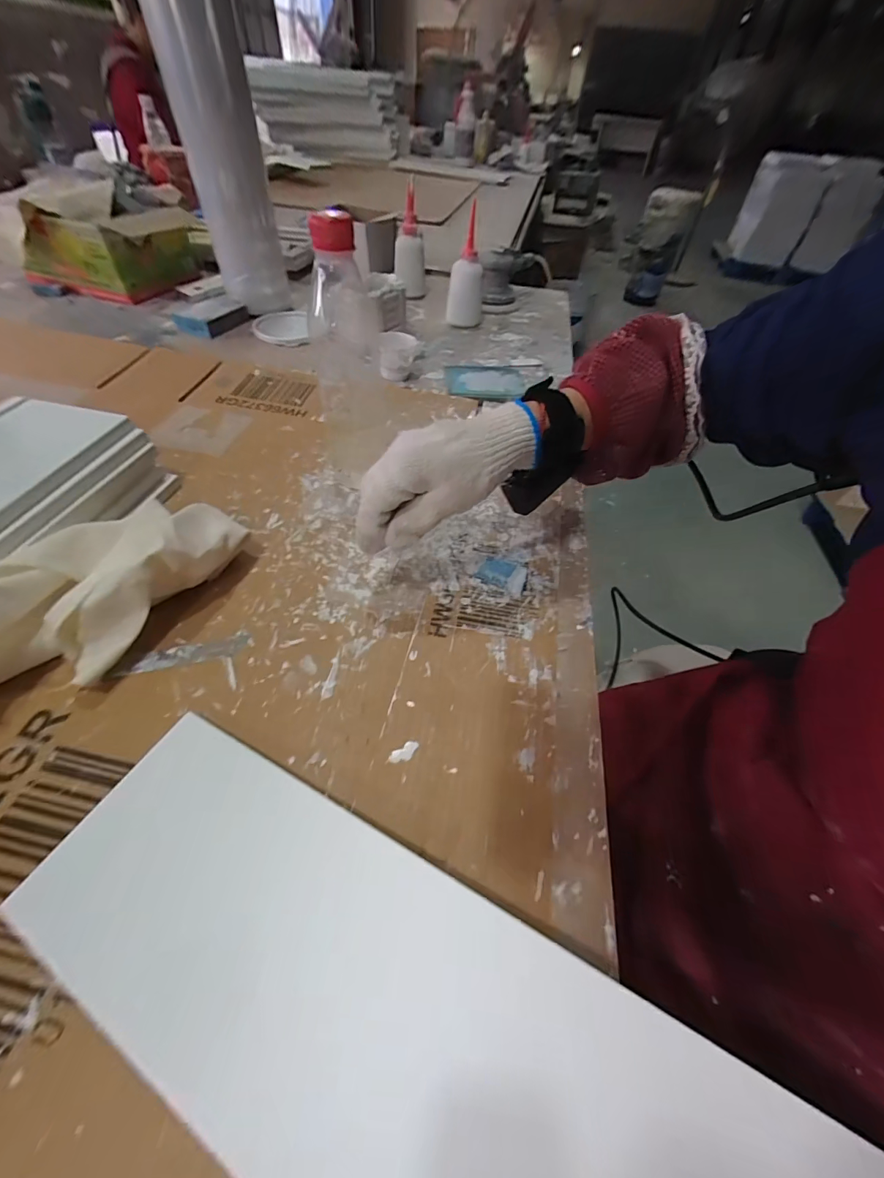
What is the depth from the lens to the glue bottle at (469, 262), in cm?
73.5
